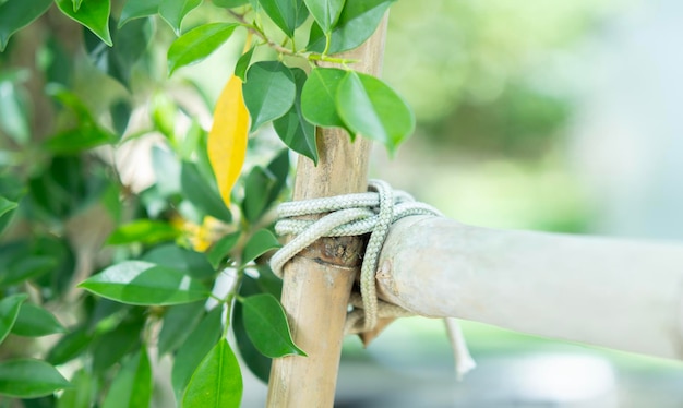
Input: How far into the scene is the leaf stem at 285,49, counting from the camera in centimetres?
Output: Approximately 52.8cm
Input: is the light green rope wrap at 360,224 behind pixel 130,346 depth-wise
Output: Nope
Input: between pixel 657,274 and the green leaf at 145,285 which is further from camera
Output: The green leaf at 145,285
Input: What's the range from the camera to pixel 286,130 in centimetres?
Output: Approximately 52.6cm
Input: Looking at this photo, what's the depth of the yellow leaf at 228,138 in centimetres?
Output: Approximately 57.8cm
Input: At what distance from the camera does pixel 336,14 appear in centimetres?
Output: Approximately 49.0cm
